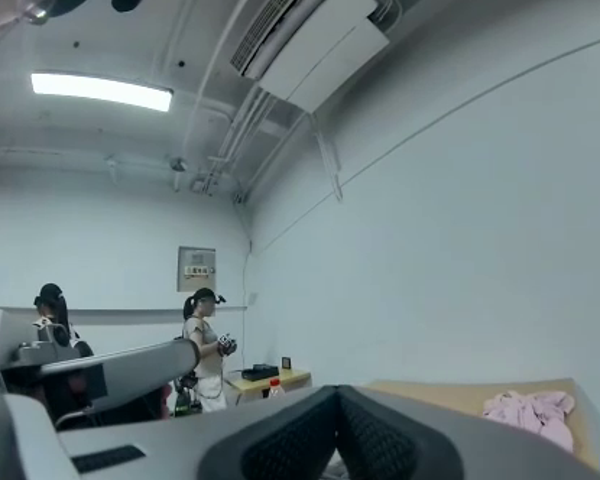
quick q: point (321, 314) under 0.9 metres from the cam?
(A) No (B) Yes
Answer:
A
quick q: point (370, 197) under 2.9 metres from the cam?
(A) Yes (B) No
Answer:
A
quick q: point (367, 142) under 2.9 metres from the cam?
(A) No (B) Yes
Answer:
B
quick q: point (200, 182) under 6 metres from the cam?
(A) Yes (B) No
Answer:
A
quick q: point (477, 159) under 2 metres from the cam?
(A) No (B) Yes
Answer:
B
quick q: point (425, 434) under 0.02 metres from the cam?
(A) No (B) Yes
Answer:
A
